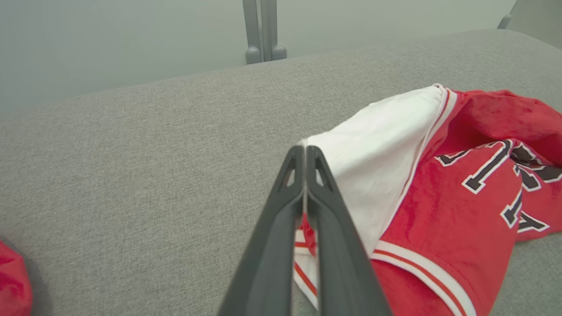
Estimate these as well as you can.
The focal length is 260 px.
Prompt: Along the viewing direction, how far away is the point at 486,121?
Response: ~8.1 inches.

Prompt: So how far is the point at 83,141 from the point at 123,152?
Response: ~2.2 inches.

Prompt: Of the point at 268,172 and the point at 83,141, which lies nearer to the camera?
Response: The point at 268,172.

